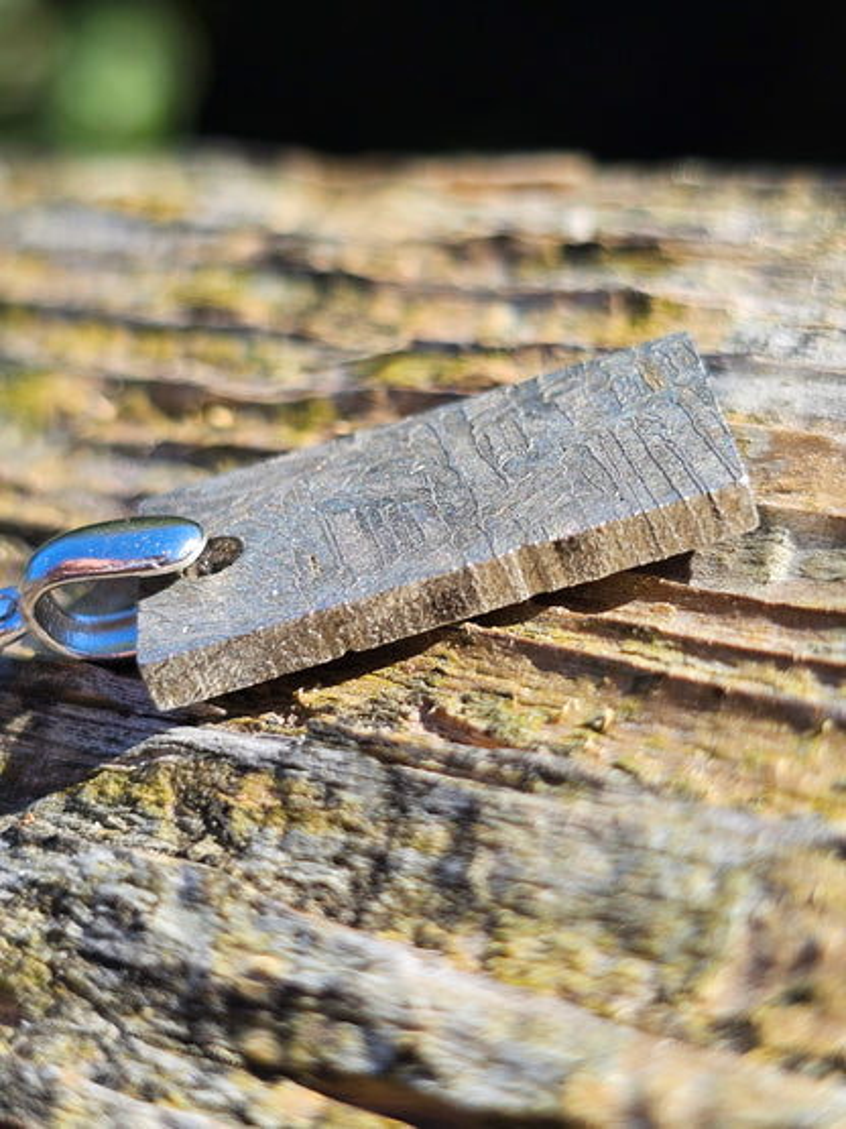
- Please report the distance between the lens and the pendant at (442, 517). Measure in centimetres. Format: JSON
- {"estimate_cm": 7.5}
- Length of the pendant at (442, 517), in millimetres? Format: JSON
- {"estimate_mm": 24}
